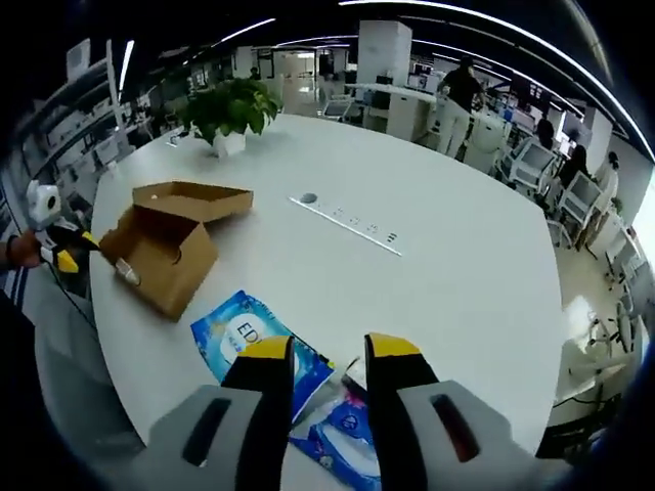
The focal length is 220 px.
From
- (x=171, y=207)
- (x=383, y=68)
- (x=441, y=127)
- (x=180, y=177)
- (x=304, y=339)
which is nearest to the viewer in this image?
(x=304, y=339)

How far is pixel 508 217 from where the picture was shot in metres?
0.474

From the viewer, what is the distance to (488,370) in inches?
8.67

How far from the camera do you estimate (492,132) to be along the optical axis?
171.9cm

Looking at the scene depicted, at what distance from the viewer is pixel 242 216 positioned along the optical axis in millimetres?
459

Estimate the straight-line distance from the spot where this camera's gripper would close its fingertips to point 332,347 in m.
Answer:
0.169

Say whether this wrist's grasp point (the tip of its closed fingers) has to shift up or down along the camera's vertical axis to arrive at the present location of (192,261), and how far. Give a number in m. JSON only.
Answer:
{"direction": "up", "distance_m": 0.023}

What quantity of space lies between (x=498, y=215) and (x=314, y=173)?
552mm

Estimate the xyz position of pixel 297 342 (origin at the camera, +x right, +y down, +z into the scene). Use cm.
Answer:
(-3.8, 12.2, 24.2)

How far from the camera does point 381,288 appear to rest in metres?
0.335

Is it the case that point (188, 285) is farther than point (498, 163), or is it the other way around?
point (498, 163)

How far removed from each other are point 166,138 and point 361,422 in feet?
5.901

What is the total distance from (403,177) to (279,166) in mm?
370

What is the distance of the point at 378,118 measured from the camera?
11.751ft

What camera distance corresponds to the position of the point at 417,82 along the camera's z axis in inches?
144.17

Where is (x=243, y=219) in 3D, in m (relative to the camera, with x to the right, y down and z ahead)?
(-0.189, -0.050, 0.453)

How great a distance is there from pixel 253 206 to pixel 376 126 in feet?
12.016

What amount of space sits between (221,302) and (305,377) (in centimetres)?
19.0

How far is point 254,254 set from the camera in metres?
0.385

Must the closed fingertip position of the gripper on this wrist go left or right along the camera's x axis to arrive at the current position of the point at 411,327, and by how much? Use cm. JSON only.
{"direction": "right", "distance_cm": 11.3}

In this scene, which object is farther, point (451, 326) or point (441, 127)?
point (441, 127)

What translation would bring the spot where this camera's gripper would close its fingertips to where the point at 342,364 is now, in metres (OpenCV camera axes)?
(0.007, 0.108, 0.126)

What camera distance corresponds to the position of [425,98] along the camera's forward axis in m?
2.228

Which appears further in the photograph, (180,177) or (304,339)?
(180,177)

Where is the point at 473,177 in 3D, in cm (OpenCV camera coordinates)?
(51.6, -23.0, 61.8)

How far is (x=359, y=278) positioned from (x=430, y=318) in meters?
0.134

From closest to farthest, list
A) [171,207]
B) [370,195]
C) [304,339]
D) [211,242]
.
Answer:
[304,339]
[211,242]
[171,207]
[370,195]
